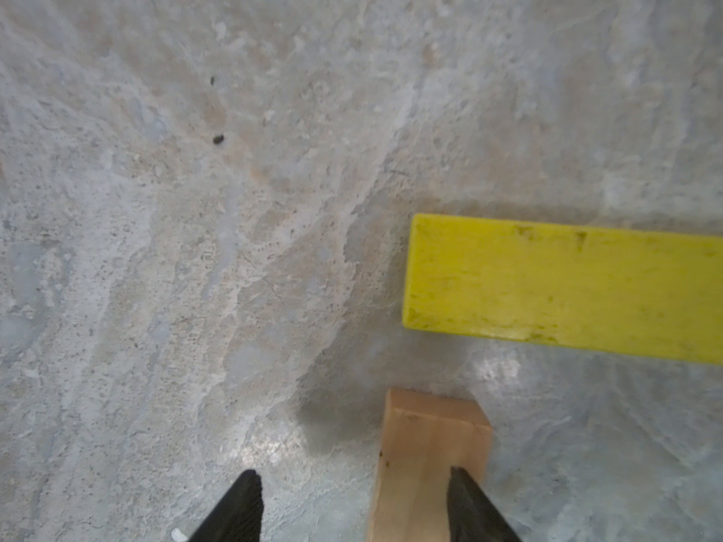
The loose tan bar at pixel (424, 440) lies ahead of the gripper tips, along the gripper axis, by 0.007 meters.
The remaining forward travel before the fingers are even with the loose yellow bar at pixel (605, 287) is 0.015 meters.
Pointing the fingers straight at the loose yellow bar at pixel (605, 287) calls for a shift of 0.064 meters right and 0.050 meters up.
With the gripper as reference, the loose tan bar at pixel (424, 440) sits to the right.
